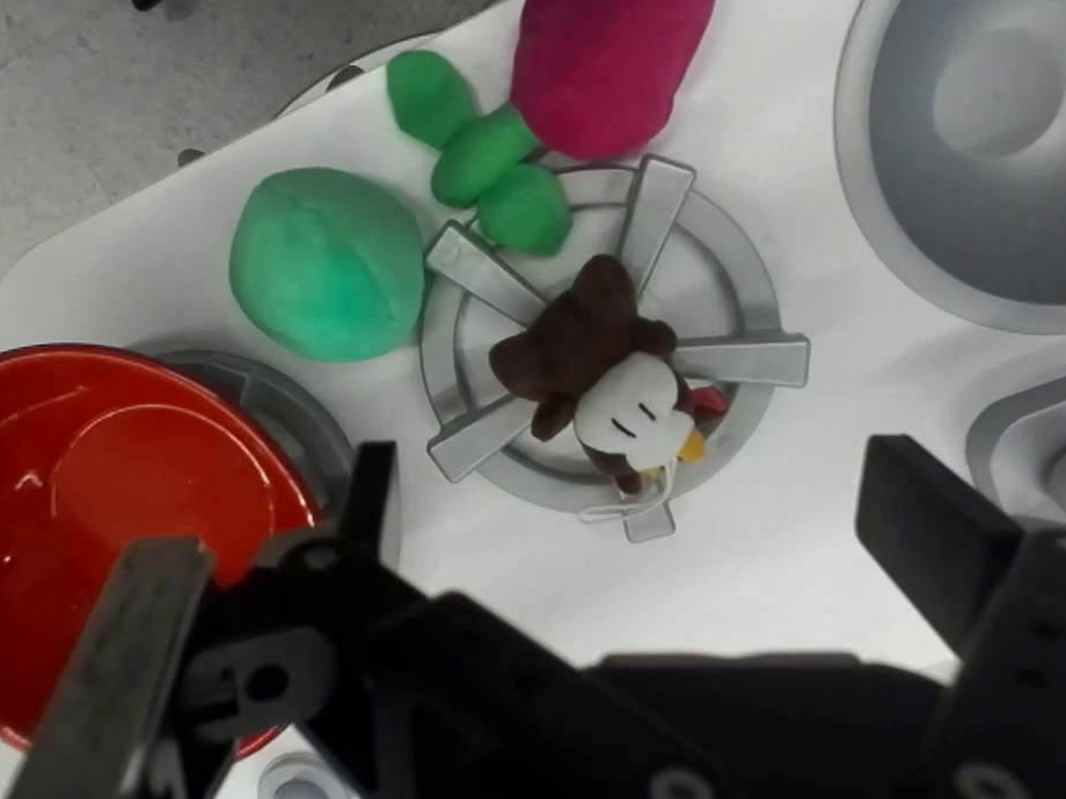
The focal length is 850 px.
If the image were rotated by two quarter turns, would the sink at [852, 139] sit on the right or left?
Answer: left
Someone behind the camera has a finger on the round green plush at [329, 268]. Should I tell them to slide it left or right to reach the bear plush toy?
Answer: right
